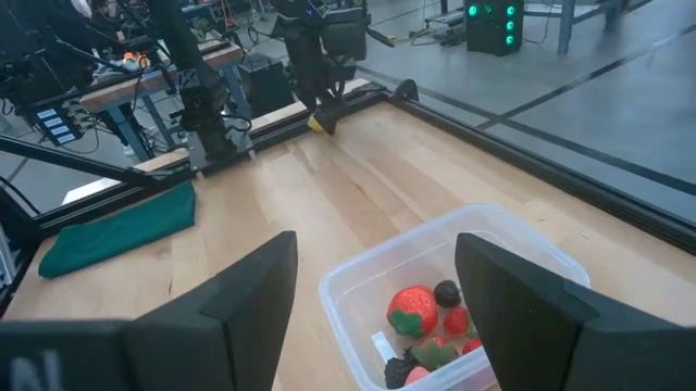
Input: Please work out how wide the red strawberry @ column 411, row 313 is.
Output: That'd be about 0.042 meters.
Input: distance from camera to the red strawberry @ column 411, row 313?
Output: Roughly 0.302 meters.
